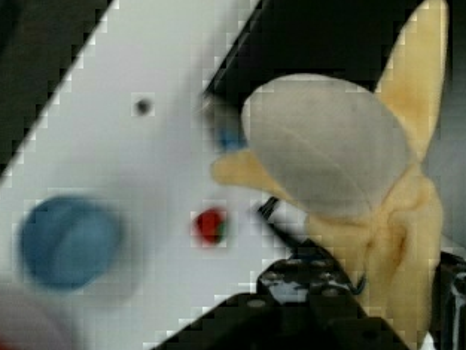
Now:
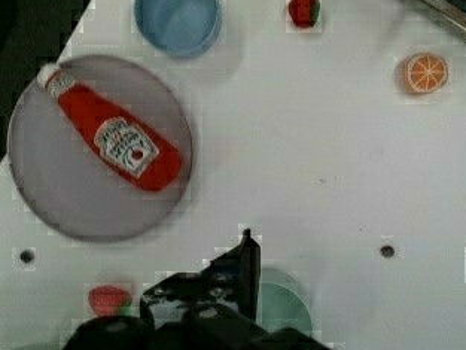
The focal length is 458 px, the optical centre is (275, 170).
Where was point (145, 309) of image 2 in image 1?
on the gripper
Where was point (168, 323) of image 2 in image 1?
on the gripper
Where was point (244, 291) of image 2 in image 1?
on the gripper
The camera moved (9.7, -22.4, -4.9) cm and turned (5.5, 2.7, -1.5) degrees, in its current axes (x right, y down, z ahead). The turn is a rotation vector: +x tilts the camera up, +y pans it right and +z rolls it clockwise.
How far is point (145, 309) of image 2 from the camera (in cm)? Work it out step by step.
Match in image 1: it moves with the camera, so can't triangulate
Depth by eye: about 10.5 cm
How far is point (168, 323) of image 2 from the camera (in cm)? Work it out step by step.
Match in image 1: it moves with the camera, so can't triangulate
Depth by eye: about 10.4 cm
